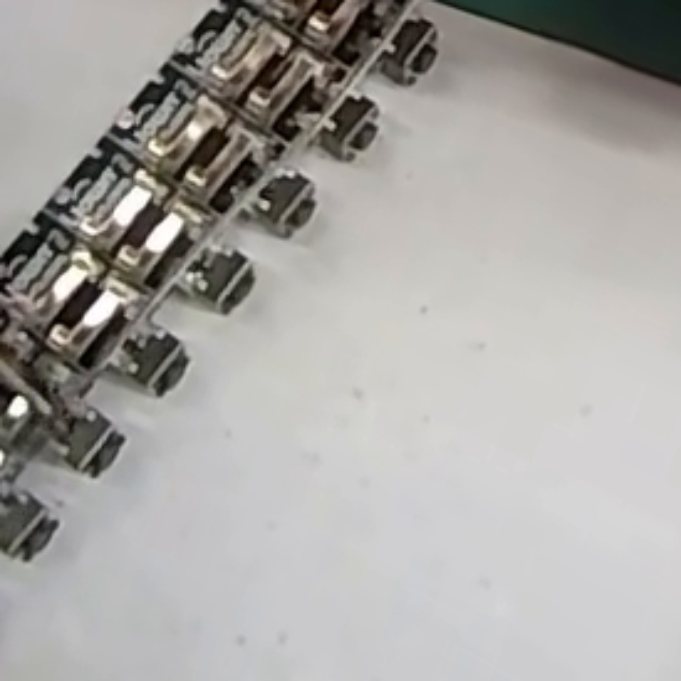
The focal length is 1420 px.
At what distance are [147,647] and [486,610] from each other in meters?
0.036

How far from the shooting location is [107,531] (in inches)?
5.99

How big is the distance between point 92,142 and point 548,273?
0.173 ft

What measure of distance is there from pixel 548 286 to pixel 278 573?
0.141 feet

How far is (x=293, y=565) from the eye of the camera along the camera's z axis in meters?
0.154

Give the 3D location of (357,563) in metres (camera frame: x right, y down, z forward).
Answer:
(0.002, 0.023, 0.155)

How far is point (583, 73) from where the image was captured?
6.39 inches

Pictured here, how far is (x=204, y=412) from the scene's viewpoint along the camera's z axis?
155 mm

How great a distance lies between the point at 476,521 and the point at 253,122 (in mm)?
49

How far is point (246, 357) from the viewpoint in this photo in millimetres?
157

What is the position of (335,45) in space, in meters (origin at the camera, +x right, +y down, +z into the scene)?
(0.000, -0.033, 0.158)

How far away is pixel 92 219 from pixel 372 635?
0.175 ft

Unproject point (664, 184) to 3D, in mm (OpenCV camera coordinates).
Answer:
(36, -18, 161)

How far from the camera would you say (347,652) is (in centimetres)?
15.3

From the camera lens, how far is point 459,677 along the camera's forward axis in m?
0.154

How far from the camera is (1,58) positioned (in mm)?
158

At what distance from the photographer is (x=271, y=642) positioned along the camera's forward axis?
0.501 feet
